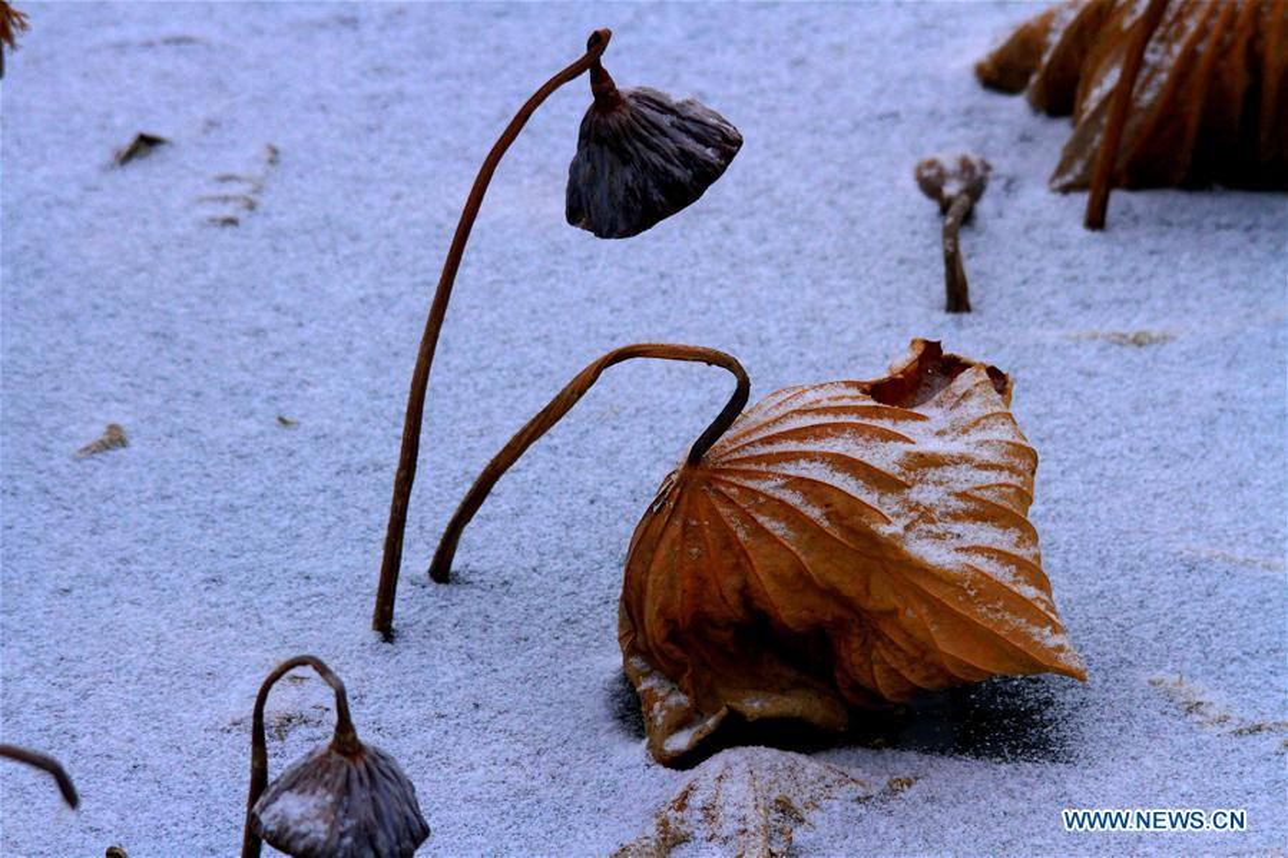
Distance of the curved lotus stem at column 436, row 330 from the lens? 4.1 feet
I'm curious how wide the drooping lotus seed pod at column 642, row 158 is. 0.3 feet
